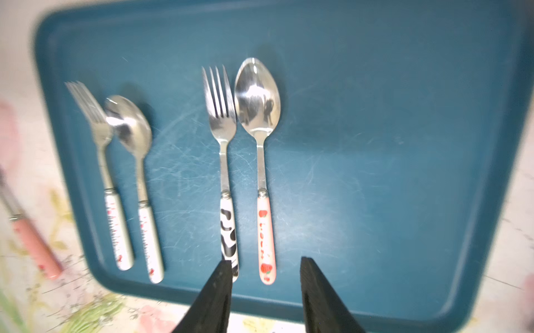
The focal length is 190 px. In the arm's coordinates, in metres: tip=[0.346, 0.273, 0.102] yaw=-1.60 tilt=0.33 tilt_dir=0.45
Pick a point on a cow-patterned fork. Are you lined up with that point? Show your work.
Cow-patterned fork: pixel (228, 231)
Where the gripper would land: (279, 206)
Error right in the picture ≈ -0.047 m
Error up in the picture ≈ -0.021 m
Picture right, in the arm's axes = (cos(yaw), sin(yaw)) = (cos(-1.60), sin(-1.60)) = (-0.029, -1.000)
Picture up, in the arm's axes = (-sin(yaw), cos(yaw)) = (1.000, -0.029)
Move = error right × picture right + error up × picture up = -0.047 × (-0.029, -1.000) + (-0.021) × (1.000, -0.029) = (-0.020, 0.048) m
Goal = tip + move = (0.346, 0.273) + (-0.020, 0.048) = (0.326, 0.321) m
Length of the move = √((-0.020)² + 0.048²) = 0.052 m
Lined up (within 0.02 m)? 0.052 ≥ 0.02, so no
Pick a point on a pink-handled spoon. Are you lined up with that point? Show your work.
Pink-handled spoon: pixel (264, 231)
Where the gripper would land: (279, 206)
Error right in the picture ≈ -0.013 m
Error up in the picture ≈ -0.019 m
Picture right, in the arm's axes = (cos(yaw), sin(yaw)) = (cos(-1.60), sin(-1.60)) = (-0.029, -1.000)
Picture up, in the arm's axes = (-sin(yaw), cos(yaw)) = (1.000, -0.029)
Move = error right × picture right + error up × picture up = -0.013 × (-0.029, -1.000) + (-0.019) × (1.000, -0.029) = (-0.019, 0.014) m
Goal = tip + move = (0.346, 0.273) + (-0.019, 0.014) = (0.327, 0.287) m
Length of the move = √((-0.019)² + 0.014²) = 0.024 m
Lined up (within 0.02 m)? 0.024 ≥ 0.02, so no
